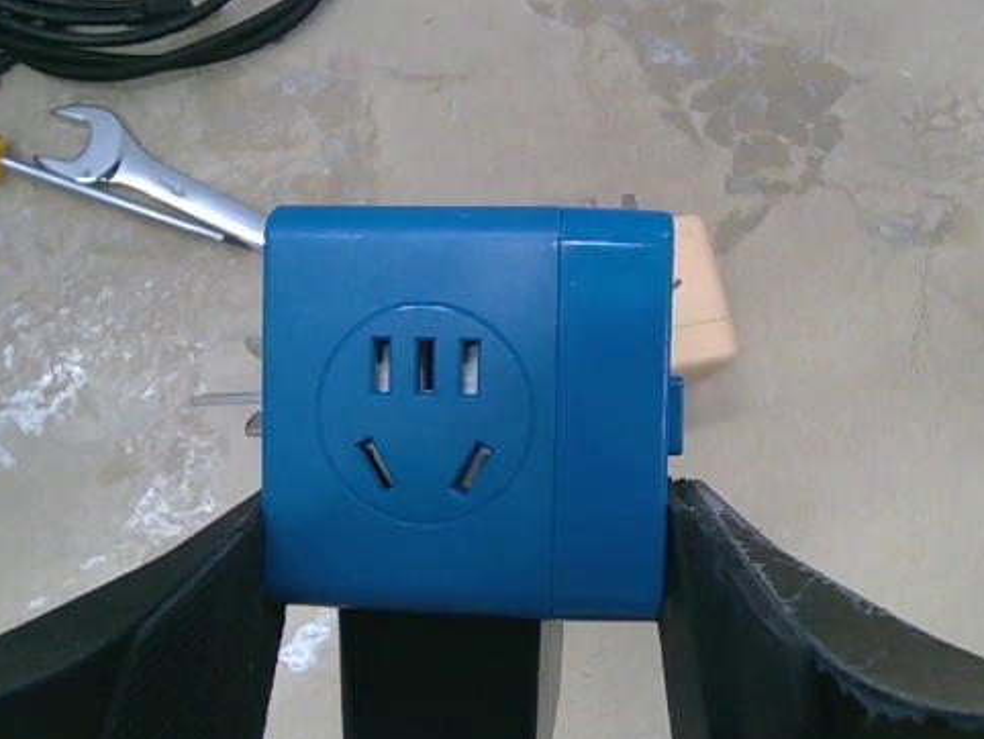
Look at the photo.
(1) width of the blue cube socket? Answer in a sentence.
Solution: The blue cube socket is roughly 0.058 m across.
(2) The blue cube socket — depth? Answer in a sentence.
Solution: The blue cube socket has a depth from the camera of 0.121 m.
